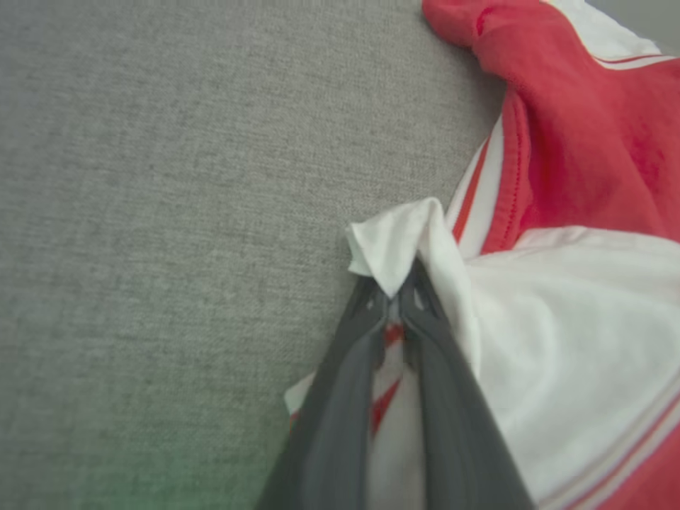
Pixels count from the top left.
the point at (299, 160) z-depth: 11.2 cm
the point at (197, 73) depth: 11.8 cm
lens-to-point at (516, 89) distance: 11.4 cm
the point at (377, 310) depth: 8.0 cm
distance from camera to the point at (550, 178): 11.1 cm
the point at (547, 141) depth value: 11.0 cm
the point at (507, 66) range from camera: 11.7 cm
